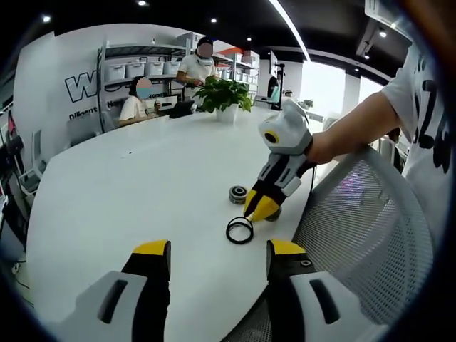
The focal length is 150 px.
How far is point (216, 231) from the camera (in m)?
0.25
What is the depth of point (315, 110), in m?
3.96
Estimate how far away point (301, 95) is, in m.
4.05
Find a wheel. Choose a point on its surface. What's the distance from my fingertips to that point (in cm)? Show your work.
Where the fingertips would meet: at (230, 244), depth: about 11.6 cm
Wheel: at (239, 194), depth: about 30.6 cm
Ahead = object depth - fingertip depth = 30.6 - 11.6 = 19.0 cm
Right of the fingertips: about 2.3 cm
Down from the fingertips: about -1.5 cm
Straight-line distance = sqrt(ahead^2 + right^2 + down^2) = sqrt(19.0^2 + 2.3^2 + (-1.5)^2) = 19.2 cm
